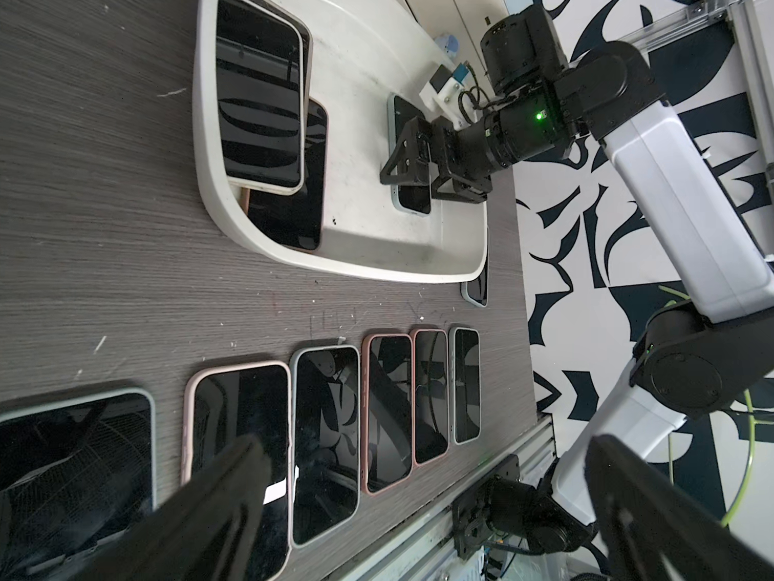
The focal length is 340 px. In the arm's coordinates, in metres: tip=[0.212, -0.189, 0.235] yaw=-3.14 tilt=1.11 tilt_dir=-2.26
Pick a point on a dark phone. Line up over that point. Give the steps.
Dark phone: at (326, 368)
Going straight down, the gripper lands at: (154, 410)
Error right in the image ≈ 0.131 m
Error up in the image ≈ 0.025 m
Image right, in the arm's axes = (cos(yaw), sin(yaw)) = (cos(-3.14), sin(-3.14)) = (-1.000, -0.002)
Image up, in the arm's axes = (-sin(yaw), cos(yaw)) = (0.002, -1.000)
Move = error right * image right + error up * image up = 0.131 * (-1.000, -0.002) + 0.025 * (0.002, -1.000) = (-0.131, -0.025) m
Target = tip + move = (0.212, -0.189) + (-0.131, -0.025) = (0.081, -0.214) m
Distance to move = sqrt((-0.131)^2 + (-0.025)^2) = 0.133 m
Lined up to begin with (within 0.02 m)? 0.133 >= 0.02, so no
